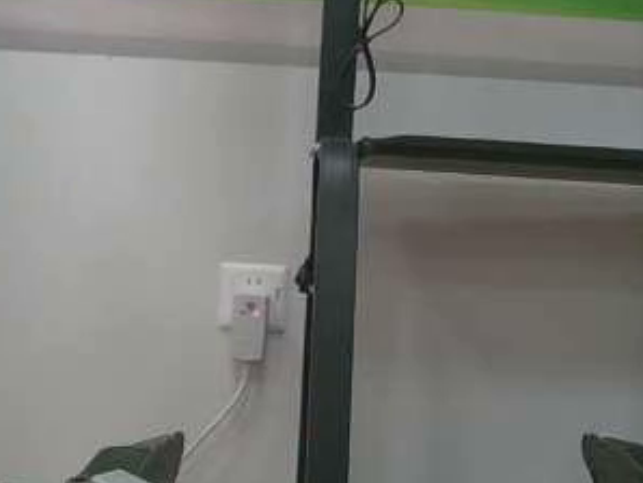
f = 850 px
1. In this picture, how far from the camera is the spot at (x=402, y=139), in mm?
786 mm
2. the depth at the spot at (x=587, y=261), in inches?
43.6 in
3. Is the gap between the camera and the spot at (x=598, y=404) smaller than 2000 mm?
yes
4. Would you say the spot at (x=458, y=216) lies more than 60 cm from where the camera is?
yes
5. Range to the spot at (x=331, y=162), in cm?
83.9 cm
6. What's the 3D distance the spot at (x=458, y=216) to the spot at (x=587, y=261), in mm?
184 mm
